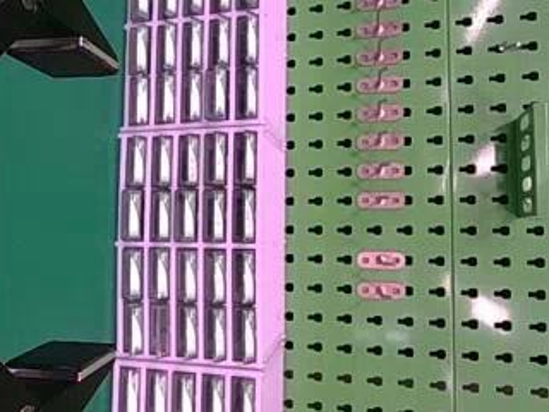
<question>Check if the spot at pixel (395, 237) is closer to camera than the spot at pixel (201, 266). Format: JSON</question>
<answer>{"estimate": false}</answer>
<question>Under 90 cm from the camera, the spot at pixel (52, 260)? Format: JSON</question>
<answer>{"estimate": true}</answer>
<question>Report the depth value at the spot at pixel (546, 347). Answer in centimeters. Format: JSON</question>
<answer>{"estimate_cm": 53.9}</answer>
